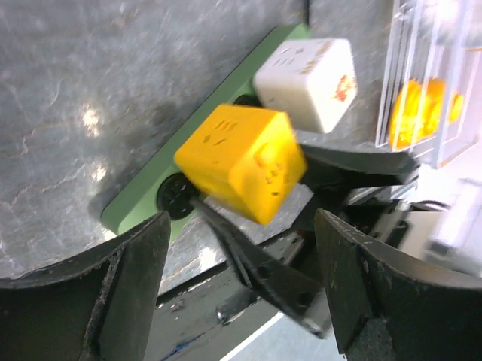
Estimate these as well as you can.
If we want the green power strip and the yellow socket cube located at (243, 158) less likely to touch, which way should the yellow socket cube located at (243, 158) be nudged sideways in the picture, right or left?
right
After rotating the image 180 degrees, does the yellow socket cube located at (243, 158) appear to the left of the green power strip?
yes
